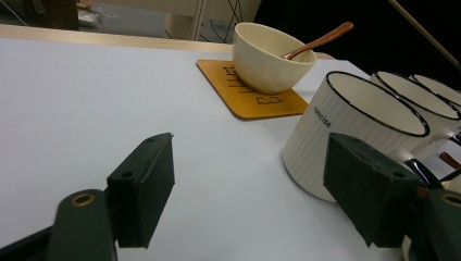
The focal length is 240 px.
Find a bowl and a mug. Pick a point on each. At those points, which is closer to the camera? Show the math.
Bowl: at (270, 73), depth ~ 29.5 cm
Mug: at (354, 109), depth ~ 16.8 cm
Comparison: 16.8 < 29.5
Closer to the camera: mug
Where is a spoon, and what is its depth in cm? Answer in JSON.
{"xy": [346, 26], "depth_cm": 34.6}
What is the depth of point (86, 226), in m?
0.052
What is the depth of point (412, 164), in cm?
16.4
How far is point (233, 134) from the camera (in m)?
0.256
